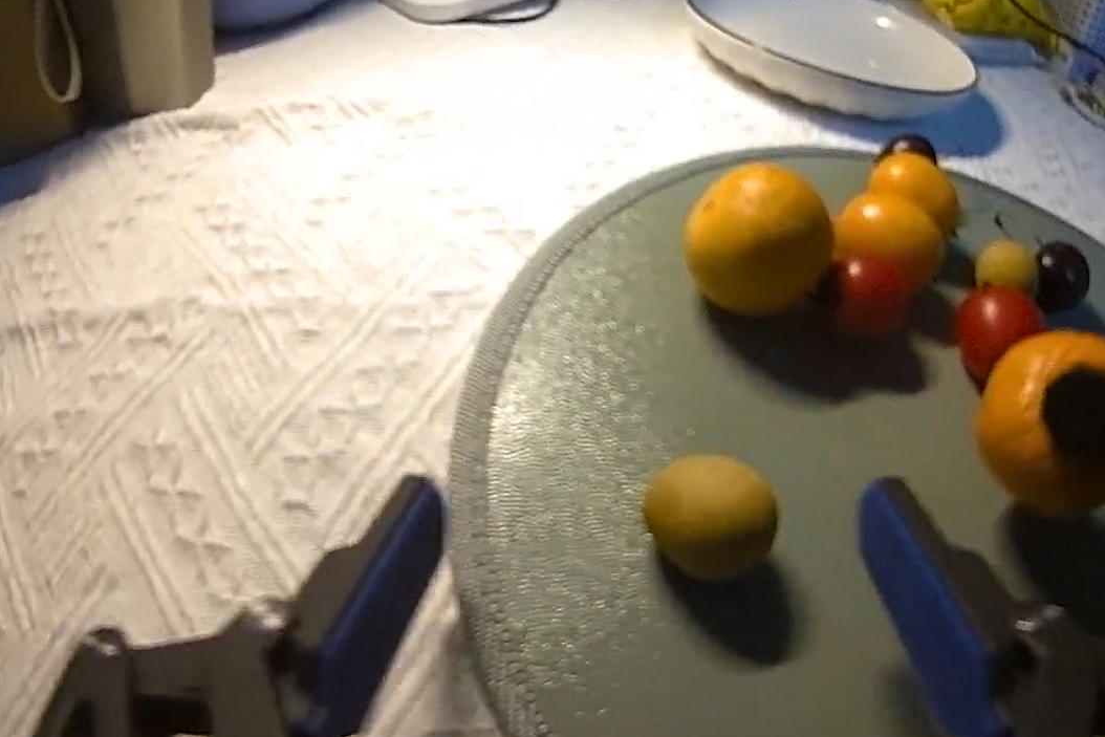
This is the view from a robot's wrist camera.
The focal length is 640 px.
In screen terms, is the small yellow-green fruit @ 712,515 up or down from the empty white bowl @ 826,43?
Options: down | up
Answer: down
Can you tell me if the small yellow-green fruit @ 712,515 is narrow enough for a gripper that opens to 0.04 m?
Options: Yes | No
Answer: Yes
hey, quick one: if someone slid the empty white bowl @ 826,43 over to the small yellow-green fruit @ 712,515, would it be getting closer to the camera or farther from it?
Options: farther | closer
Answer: closer
